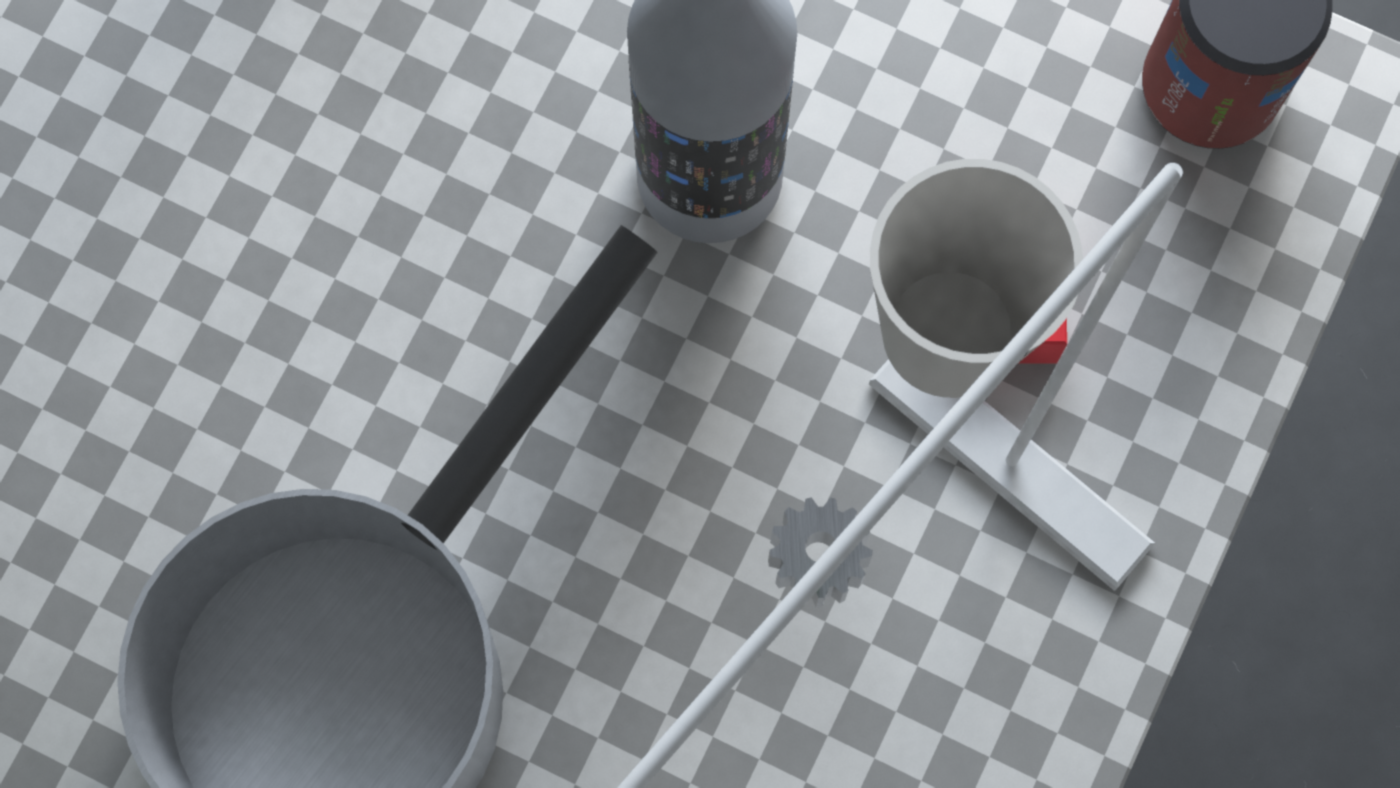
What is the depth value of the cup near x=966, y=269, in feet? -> Around 3.0 ft.
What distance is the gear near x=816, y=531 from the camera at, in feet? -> Around 2.6 ft.
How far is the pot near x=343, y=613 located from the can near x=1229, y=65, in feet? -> Around 1.7 ft.
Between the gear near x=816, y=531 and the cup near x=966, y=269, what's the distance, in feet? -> Around 0.5 ft.
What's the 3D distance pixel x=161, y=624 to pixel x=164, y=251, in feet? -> Around 0.7 ft.
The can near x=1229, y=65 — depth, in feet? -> Around 3.8 ft.
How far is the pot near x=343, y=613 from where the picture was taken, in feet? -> Around 4.0 ft.
